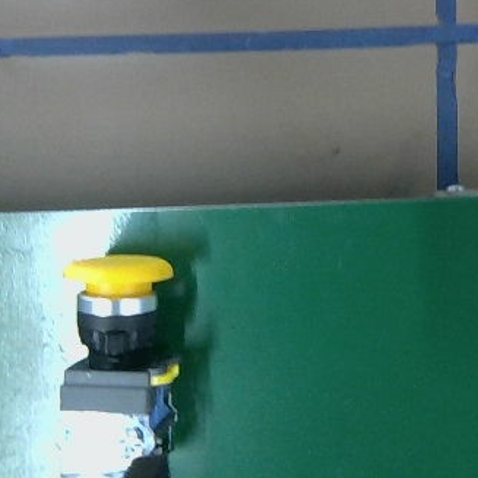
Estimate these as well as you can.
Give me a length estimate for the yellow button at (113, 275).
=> 3.9 cm
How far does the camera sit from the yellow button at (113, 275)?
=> 25.7 cm
